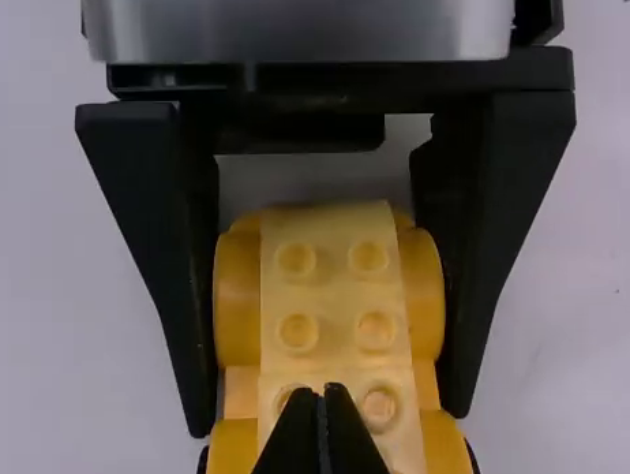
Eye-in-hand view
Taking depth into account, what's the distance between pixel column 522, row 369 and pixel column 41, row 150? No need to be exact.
17cm
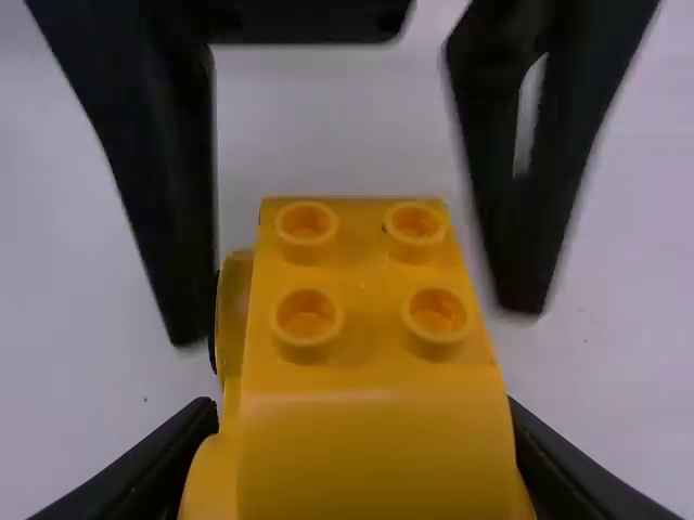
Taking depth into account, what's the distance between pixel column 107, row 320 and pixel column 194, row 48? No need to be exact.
8cm
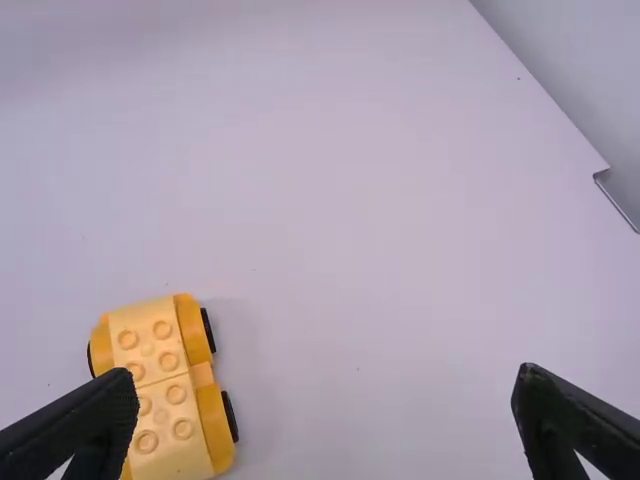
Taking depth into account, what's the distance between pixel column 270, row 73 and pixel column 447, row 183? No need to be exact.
18cm
